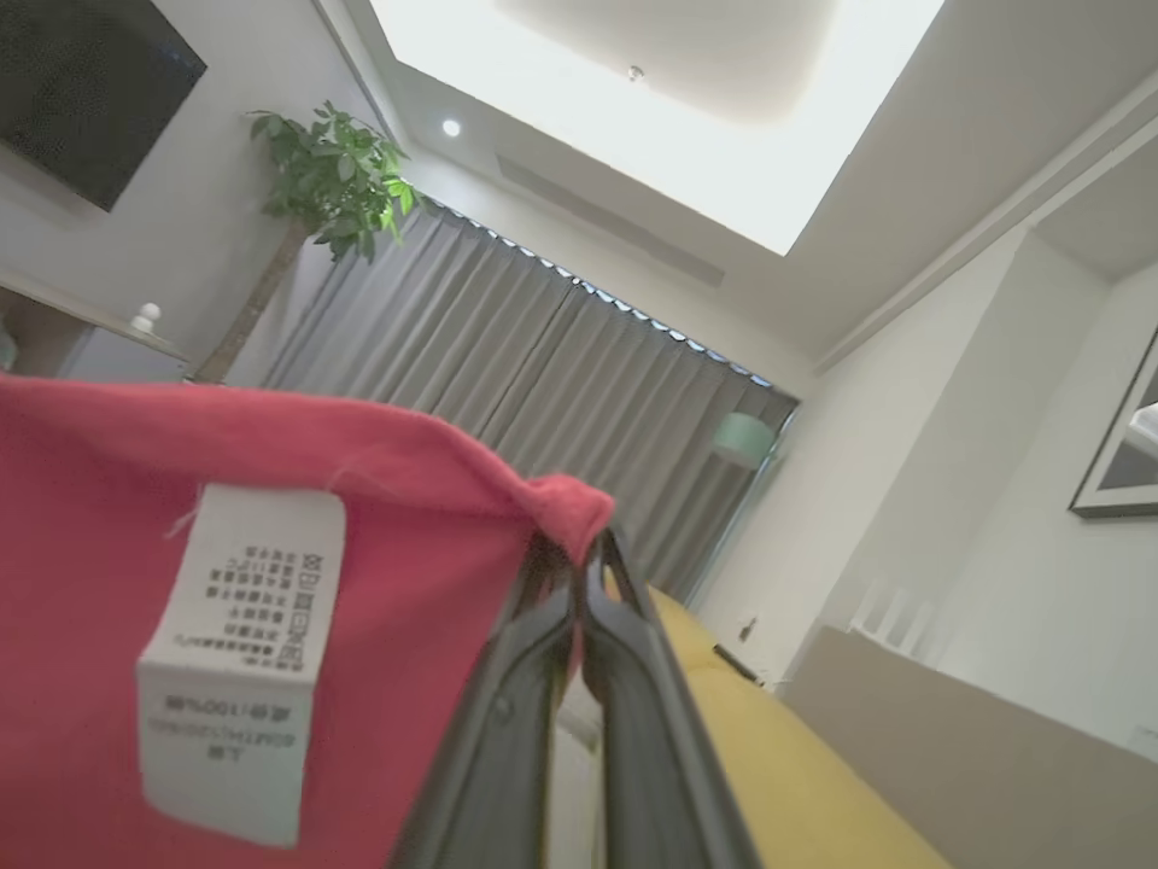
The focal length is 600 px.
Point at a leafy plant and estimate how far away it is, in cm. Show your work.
Location: (344, 191)
Edge pixels: (295, 220), (363, 123)
Span in the image = √((363 - 295)² + (220 - 123)²) = 118 px
Real span ≈ 59.4 cm
Depth = focal length · real span / span in the image = 600 · 59.4 / 118 = 302.0 cm
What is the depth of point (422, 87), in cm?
322.2
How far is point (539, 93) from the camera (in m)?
2.897
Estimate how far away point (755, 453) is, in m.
3.000
